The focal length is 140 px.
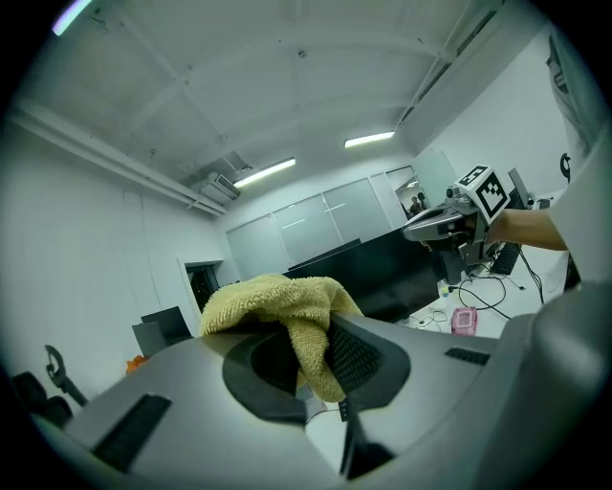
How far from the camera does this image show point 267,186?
314.6cm

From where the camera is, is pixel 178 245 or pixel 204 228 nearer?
pixel 178 245

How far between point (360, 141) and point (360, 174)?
87.5cm

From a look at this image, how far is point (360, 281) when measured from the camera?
528mm

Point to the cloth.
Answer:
(287,321)

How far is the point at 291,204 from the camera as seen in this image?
3.110 m

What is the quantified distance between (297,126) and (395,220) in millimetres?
2963

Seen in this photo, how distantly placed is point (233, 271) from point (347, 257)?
315.4 centimetres

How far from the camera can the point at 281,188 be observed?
3.137 m

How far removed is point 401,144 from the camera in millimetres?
3204

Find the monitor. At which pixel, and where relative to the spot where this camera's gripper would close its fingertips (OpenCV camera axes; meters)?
(373, 278), offset (0.245, 0.093, 0.414)

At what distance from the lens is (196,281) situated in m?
2.363

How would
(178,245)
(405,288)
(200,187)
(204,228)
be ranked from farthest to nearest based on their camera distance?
(204,228) > (200,187) > (178,245) > (405,288)

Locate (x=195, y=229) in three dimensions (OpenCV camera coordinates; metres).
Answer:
(-2.220, -0.240, 2.425)

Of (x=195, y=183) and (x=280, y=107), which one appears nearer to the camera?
(x=280, y=107)

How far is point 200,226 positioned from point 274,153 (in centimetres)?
234.2

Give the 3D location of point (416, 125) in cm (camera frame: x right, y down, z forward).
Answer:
(276.7, -295.9, 256.7)

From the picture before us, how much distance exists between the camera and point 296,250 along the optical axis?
9.993 ft

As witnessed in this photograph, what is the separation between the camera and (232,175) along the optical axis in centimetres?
299.0
